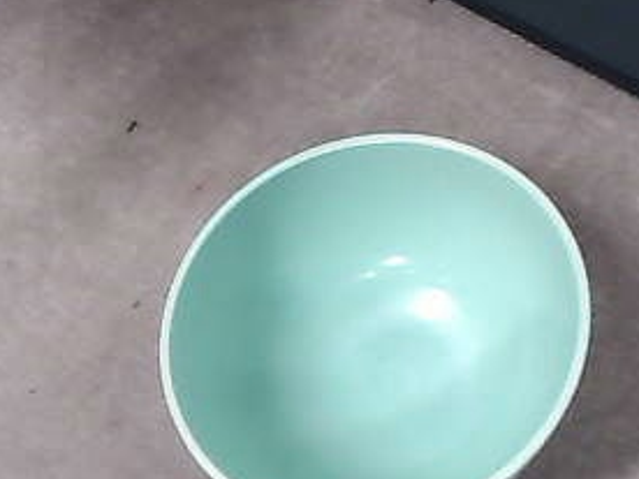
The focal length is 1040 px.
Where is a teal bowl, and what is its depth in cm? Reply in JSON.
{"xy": [378, 313], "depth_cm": 33.9}
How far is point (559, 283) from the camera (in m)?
0.27
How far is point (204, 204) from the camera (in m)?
0.39
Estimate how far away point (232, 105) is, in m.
0.40
